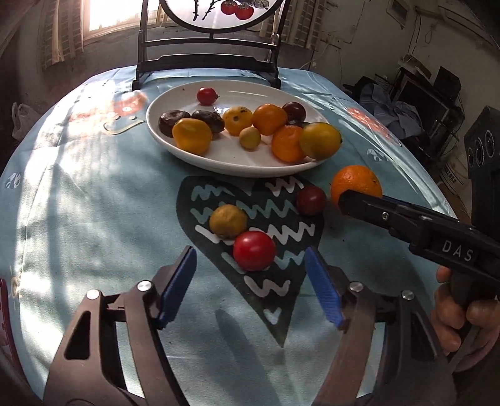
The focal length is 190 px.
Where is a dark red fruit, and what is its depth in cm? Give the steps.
Position in the image: (311, 200)
Edges: (311, 185), (311, 216)
Span in pixels = 216 - 185 = 31 px
Physical span ~ 2.9 cm
Depth = focal length * physical span / span in pixels = 190 * 2.9 / 31 = 17.8 cm
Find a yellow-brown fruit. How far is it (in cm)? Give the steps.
Position in the image: (227, 221)
Edges: (209, 220), (247, 223)
Span in pixels = sqrt((247 - 209)**2 + (223 - 220)**2) = 38 px
Physical span ~ 2.9 cm
Depth = focal length * physical span / span in pixels = 190 * 2.9 / 38 = 14.5 cm
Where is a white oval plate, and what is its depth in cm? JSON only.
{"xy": [219, 163], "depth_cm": 15.5}
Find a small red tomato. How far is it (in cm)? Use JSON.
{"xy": [206, 95], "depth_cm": 26.7}
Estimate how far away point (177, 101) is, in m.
0.26
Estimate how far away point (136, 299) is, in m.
0.06
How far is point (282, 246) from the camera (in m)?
0.16
